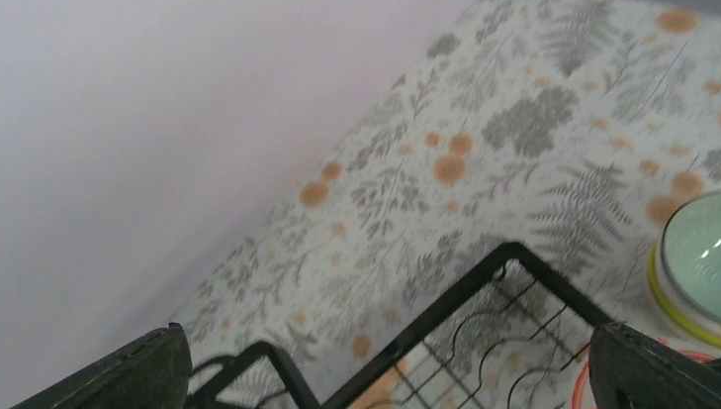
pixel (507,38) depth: 610 mm
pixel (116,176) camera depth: 406 mm
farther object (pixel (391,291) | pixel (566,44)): Pixel (566,44)
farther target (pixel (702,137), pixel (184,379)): Pixel (702,137)
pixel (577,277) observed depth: 425 mm
